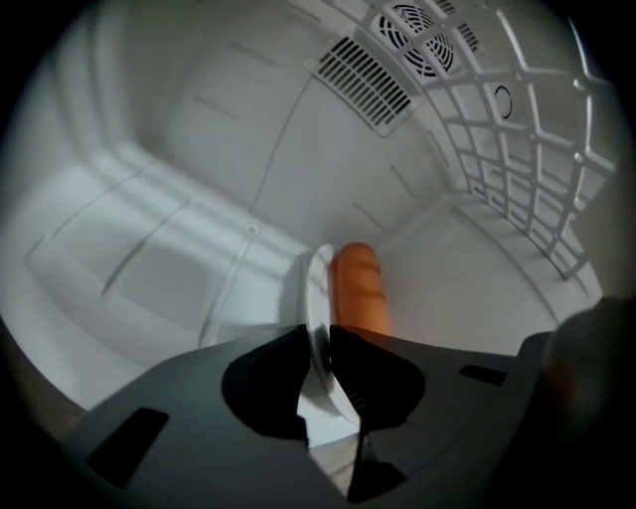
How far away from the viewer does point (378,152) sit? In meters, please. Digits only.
0.134

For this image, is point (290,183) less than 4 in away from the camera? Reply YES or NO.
NO.

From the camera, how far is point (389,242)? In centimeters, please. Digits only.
18.8

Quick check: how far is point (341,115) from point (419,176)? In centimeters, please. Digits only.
11.5

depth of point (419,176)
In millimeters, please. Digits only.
151

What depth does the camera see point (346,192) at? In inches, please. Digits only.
6.2

